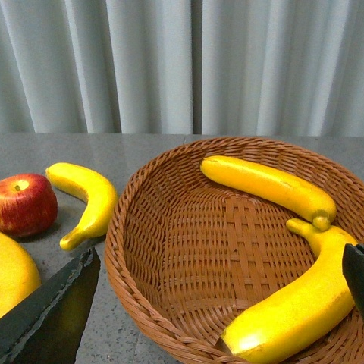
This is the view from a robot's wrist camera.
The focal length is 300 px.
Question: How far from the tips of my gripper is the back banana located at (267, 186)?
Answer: about 27.8 cm

